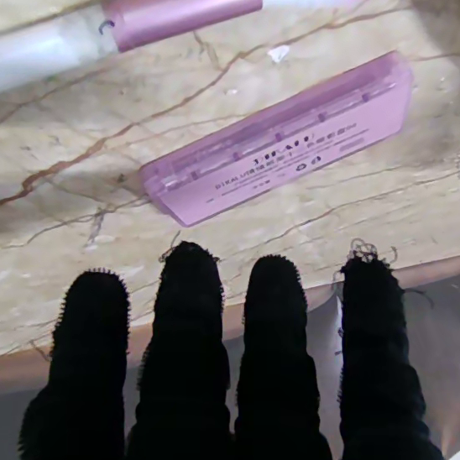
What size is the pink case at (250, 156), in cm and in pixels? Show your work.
True size ≈ 12.2 cm
Edges: (152, 200), (410, 85)
Apparent size = √((410 - 152)² + (200 - 85)²) = 282 px
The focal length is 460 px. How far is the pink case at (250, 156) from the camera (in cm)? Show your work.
Depth = focal length × true size / apparent size = 460 × 12.2 / 282 = 19.9 cm
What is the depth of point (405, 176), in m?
0.32
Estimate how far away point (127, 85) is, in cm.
15.2
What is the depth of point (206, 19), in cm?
12.7
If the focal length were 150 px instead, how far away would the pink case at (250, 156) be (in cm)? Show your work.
Depth = focal length × true size / apparent size = 150 × 12.2 / 282 = 6.5 cm
